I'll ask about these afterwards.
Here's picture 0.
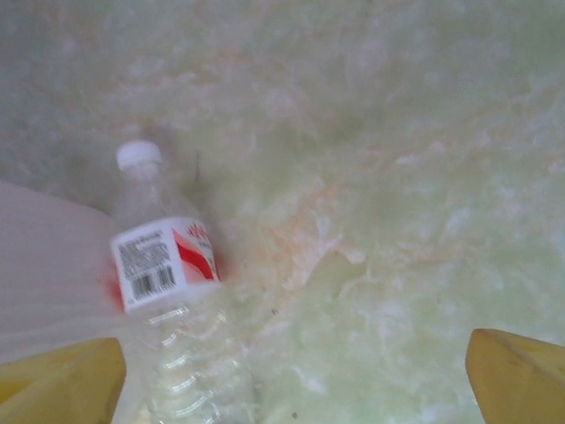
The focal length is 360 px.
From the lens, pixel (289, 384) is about 252 mm away.
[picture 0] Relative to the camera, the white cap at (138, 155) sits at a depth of 266 mm.
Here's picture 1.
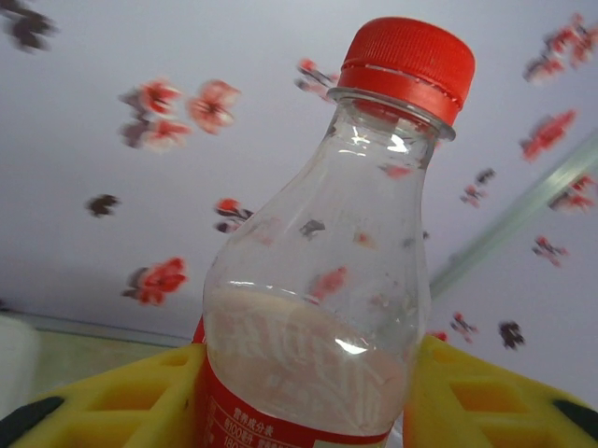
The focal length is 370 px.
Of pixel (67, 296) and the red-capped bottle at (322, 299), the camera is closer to the red-capped bottle at (322, 299).
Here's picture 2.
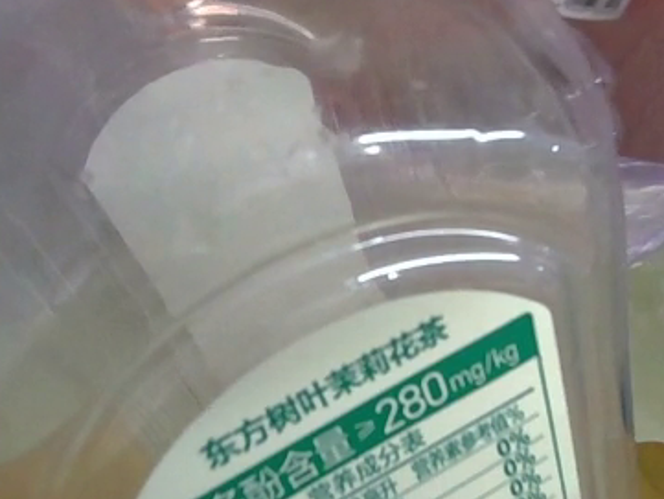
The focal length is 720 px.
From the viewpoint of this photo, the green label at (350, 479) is 52 mm away.
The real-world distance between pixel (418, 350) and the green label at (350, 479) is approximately 10 mm.
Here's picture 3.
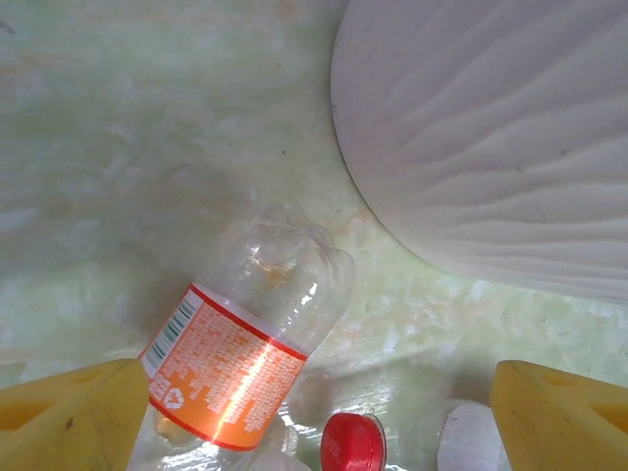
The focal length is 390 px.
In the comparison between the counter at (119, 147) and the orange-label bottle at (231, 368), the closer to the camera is the orange-label bottle.
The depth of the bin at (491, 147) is 113 mm.
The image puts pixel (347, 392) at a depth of 210 mm.
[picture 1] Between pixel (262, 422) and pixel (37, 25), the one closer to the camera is pixel (262, 422).
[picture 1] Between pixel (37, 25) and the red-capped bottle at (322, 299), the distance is 440 mm.
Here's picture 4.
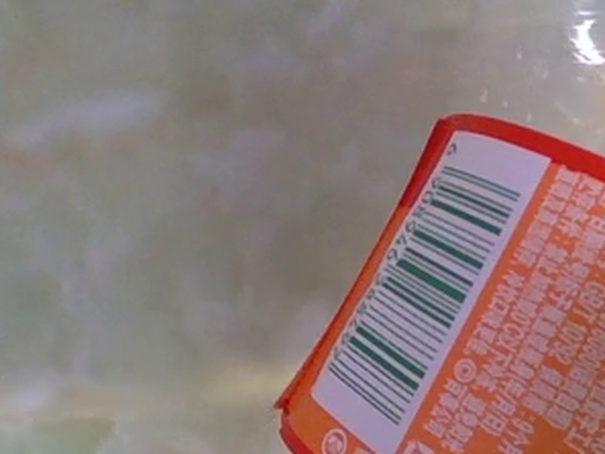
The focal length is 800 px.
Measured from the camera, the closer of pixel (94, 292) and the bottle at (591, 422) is the bottle at (591, 422).
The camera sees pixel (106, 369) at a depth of 167 mm.
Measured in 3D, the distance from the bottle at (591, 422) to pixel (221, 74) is 116 mm.
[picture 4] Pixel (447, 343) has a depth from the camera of 81 mm.
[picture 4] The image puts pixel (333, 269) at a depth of 168 mm.
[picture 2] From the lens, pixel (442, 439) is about 53 mm away.
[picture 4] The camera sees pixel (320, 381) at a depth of 90 mm.
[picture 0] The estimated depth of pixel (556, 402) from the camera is 63 mm.
